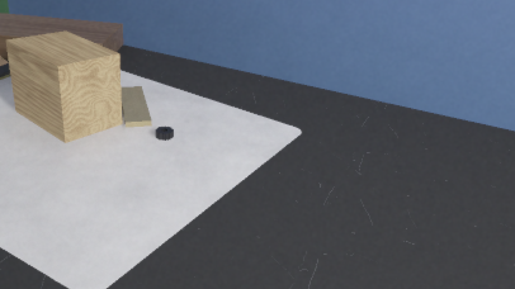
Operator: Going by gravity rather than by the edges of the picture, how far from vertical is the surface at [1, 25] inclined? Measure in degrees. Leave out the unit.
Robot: 90
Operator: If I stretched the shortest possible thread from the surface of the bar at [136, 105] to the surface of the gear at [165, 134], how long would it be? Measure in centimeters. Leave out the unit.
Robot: 2.2
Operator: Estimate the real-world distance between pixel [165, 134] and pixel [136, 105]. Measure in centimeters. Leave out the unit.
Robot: 9.5
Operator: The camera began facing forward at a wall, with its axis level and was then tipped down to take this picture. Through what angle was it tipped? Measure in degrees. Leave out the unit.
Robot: 28
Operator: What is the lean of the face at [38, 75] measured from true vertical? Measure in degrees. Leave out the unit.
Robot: 0
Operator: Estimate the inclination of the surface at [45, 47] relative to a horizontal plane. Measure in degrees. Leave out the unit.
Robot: 0
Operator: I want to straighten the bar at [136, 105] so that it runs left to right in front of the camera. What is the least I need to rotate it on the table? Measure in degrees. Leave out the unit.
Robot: 72
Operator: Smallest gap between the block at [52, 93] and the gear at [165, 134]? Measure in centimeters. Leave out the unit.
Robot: 5.1
